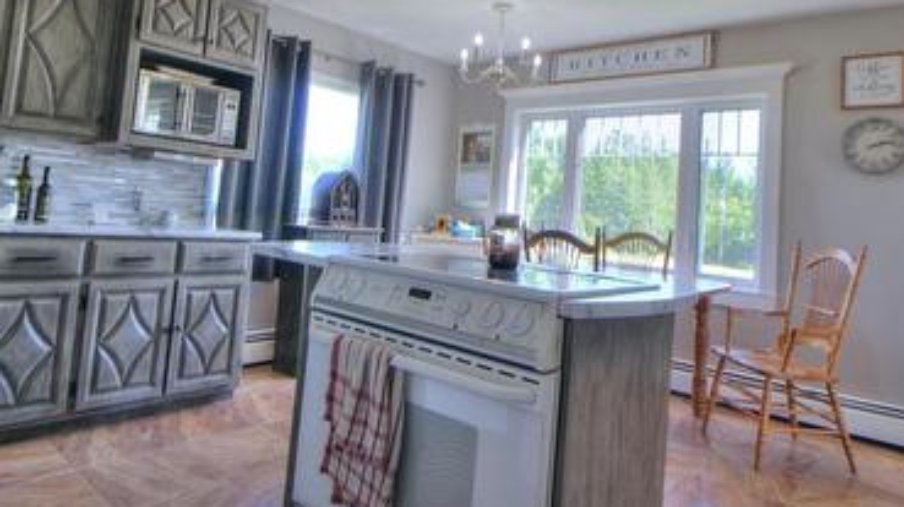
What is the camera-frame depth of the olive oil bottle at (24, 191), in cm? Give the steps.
Edge pixels: (25, 154), (24, 221)
Actual size across the view ≈ 32.8 cm
Apparent size = √((25 - 24)² + (221 - 154)²) = 67 px
Focal length ≈ 600 px
Depth = focal length · actual size / apparent size = 600 · 32.8 / 67 = 293.7 cm
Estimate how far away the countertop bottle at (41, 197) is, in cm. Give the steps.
Edge pixels: (46, 165), (40, 223)
Actual size across the view ≈ 28.7 cm
Apparent size = √((46 - 40)² + (223 - 165)²) = 58 px
Depth = focal length · actual size / apparent size = 600 · 28.7 / 58 = 296.9 cm
